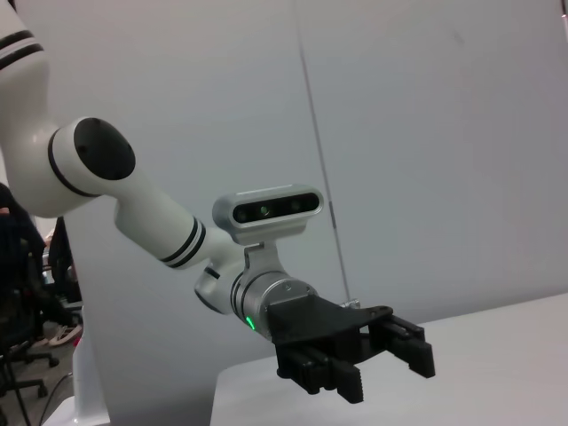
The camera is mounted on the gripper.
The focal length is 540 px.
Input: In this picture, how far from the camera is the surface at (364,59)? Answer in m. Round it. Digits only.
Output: 0.81
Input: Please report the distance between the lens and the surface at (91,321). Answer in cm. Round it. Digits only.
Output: 82
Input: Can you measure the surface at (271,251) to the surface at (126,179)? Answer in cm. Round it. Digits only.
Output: 14
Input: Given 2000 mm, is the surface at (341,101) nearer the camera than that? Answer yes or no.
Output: Yes
